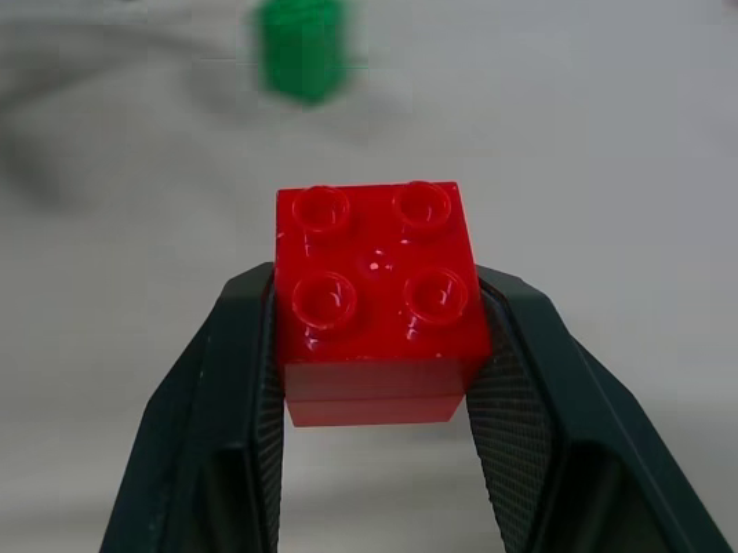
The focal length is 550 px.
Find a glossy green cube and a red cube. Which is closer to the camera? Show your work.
Glossy green cube: at (301, 19), depth ≈ 22.1 cm
Red cube: at (384, 337), depth ≈ 7.7 cm
Compare the depths: 7.7 < 22.1
Answer: red cube
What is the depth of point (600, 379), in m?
0.065
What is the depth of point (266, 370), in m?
0.067
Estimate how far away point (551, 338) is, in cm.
6.8
